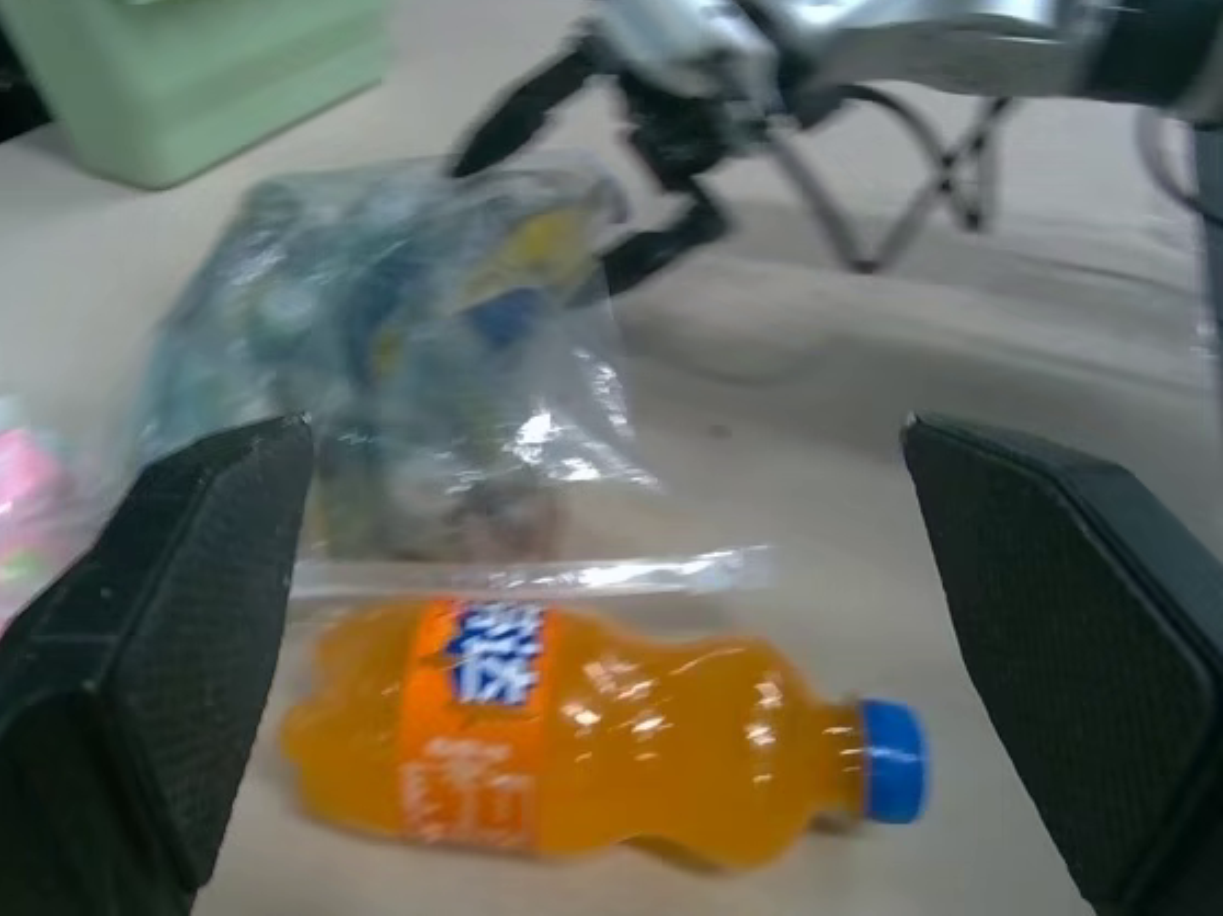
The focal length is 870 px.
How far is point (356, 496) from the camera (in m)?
0.260
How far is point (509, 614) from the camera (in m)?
0.213
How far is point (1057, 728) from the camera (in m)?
0.072
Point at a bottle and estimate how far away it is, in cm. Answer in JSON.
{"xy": [529, 728], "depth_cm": 19.5}
